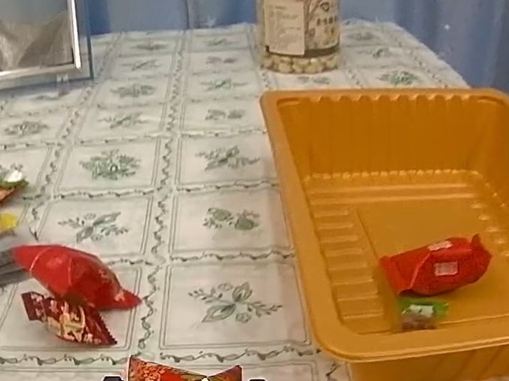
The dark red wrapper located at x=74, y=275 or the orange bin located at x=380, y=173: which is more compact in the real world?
The dark red wrapper.
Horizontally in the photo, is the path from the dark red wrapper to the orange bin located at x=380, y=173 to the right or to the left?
Right.
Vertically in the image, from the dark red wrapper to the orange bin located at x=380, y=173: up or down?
Up.
